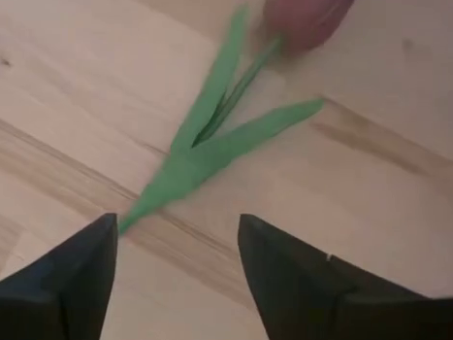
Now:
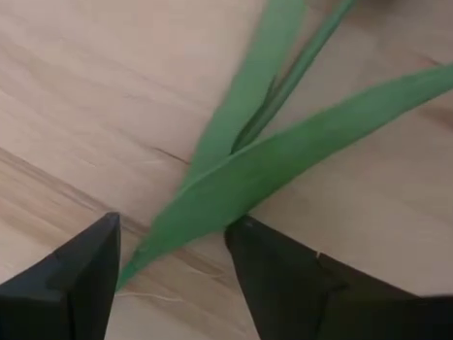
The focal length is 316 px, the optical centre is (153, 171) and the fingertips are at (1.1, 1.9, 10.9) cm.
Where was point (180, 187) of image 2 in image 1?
[160, 168]
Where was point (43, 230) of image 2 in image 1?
[68, 196]
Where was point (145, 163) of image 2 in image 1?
[138, 153]
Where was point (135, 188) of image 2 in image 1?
[130, 169]
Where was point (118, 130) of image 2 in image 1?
[120, 131]
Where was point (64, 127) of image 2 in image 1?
[88, 128]
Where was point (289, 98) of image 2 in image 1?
[230, 113]
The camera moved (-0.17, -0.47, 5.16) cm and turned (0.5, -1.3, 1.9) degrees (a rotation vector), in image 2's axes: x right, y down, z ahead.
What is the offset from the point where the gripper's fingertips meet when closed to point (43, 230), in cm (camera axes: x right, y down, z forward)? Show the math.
In image 1: (68, 196)
Lens distortion: small
Without the rotation = (68, 196) rotated by (-0.5, 1.3, -1.9) degrees = (76, 201)
Parallax in x = 76 - 43 = 33 px
Pixels from centre = 76 - 153 = -77 px
Depth = (focal length × move right - pixels from centre × move ahead) / parallax = (316 × (-0.17) - (-77) × 5.16) / 33 = (-53.72 - (-397.32)) / 33 = 343.6 / 33 = 10.4 cm
Right of the camera = (x - centre x) × depth / focal length = (43 - 153) × 10.4 / 316 = -3.6 cm
Down from the camera = (y - centre y) × depth / focal length = (230 - 171) × 10.4 / 316 = 1.9 cm
From the fingertips = (right, down, depth) - fingertips = (-3.6, 1.9, 10.4) - (1.1, 1.9, 10.9) = (-4.7, 0.0, -0.5) cm
Between the fingers? maybe
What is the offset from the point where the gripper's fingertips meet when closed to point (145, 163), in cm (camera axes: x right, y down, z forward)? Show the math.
In image 1: (138, 153)
Lens distortion: small
Without the rotation = (138, 153) rotated by (-0.5, 1.3, -1.9) degrees = (145, 156)
Parallax in y = 156 - 163 = -7 px, too small to triangulate
Estimated depth ≈ 9.7 cm
Right of the camera = (x - centre x) × depth / focal length = (145 - 153) × 9.7 / 316 = -0.2 cm
Down from the camera = (y - centre y) × depth / focal length = (163 - 171) × 9.7 / 316 = -0.2 cm
From the fingertips = (right, down, depth) - fingertips = (-0.2, -0.2, 9.7) - (1.1, 1.9, 10.9) = (-1.3, -2.1, -1.2) cm
Between the fingers? no
